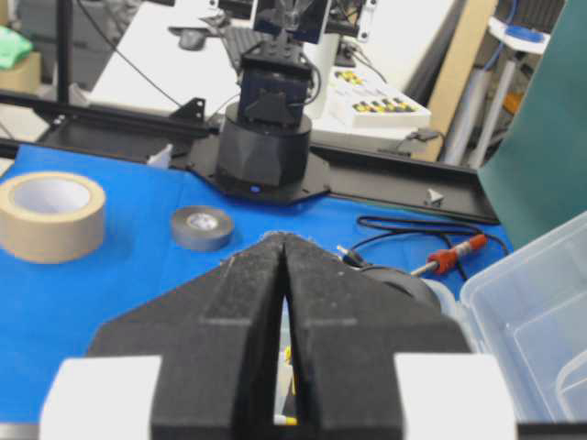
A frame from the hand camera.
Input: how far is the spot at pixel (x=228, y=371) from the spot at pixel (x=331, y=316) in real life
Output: 19 millimeters
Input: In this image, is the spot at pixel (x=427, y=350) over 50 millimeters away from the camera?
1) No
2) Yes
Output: 2)
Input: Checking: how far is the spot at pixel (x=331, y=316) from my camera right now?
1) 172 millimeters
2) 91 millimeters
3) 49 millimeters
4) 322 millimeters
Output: 2)
